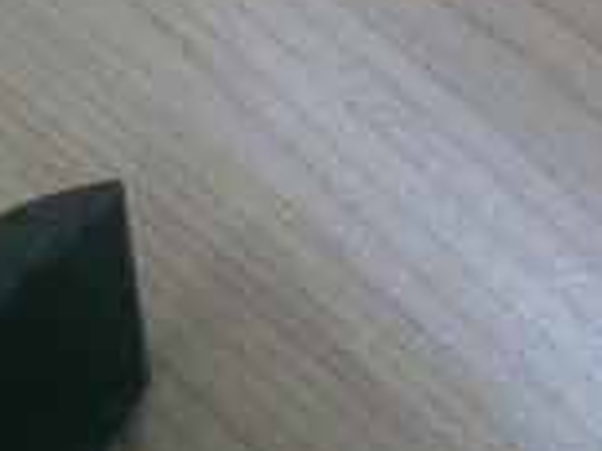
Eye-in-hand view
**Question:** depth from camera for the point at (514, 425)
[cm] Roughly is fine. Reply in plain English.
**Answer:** Roughly 9 cm.

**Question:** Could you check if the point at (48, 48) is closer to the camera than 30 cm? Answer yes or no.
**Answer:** Yes

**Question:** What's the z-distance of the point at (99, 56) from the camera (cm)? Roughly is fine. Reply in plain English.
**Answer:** That's 12 cm.

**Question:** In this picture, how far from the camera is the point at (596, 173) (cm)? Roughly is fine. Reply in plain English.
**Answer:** About 10 cm.

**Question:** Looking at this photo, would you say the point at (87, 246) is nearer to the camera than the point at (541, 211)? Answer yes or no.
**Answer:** Yes

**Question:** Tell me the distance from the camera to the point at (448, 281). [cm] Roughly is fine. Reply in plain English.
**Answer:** Somewhere near 10 cm.

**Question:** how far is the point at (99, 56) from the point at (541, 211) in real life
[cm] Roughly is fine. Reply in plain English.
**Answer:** roughly 6 cm

